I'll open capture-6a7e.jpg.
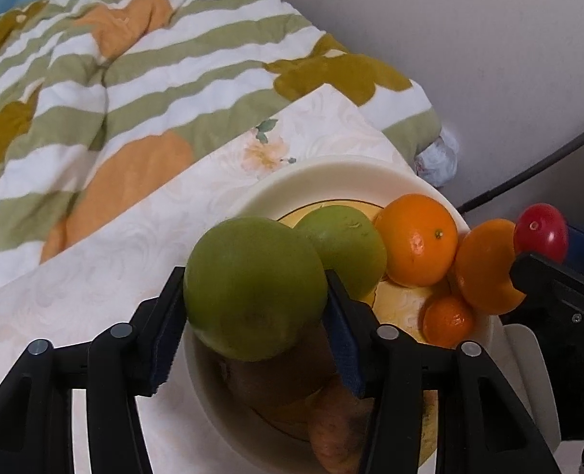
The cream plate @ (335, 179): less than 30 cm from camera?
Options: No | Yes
Yes
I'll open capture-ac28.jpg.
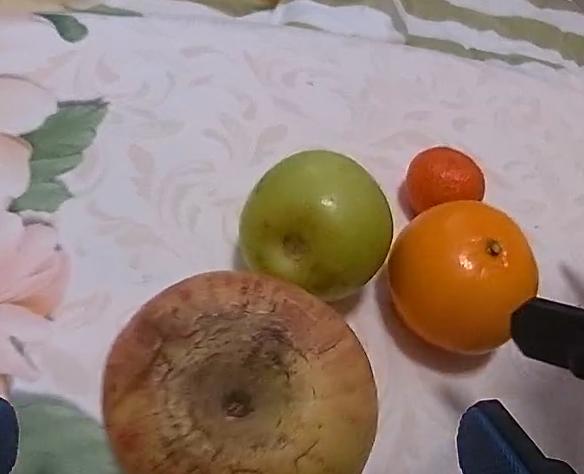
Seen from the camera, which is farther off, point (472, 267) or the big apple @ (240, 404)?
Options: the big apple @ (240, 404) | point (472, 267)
point (472, 267)
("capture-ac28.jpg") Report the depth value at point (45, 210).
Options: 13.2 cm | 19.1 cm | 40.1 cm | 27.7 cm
19.1 cm
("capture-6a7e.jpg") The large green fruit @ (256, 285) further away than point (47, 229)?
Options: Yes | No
No
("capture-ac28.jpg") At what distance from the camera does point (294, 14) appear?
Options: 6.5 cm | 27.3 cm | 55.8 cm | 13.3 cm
55.8 cm
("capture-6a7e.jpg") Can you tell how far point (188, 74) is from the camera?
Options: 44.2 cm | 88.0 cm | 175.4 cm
44.2 cm
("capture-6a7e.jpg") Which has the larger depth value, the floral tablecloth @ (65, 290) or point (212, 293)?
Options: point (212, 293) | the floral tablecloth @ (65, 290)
the floral tablecloth @ (65, 290)
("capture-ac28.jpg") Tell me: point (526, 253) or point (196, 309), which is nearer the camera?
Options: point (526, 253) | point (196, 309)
point (196, 309)
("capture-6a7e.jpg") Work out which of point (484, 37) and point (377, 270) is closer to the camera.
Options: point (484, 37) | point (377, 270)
point (377, 270)
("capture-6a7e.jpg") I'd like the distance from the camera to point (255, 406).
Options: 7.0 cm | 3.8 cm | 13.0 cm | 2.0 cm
13.0 cm
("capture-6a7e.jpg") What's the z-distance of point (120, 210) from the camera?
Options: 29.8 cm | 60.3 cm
29.8 cm
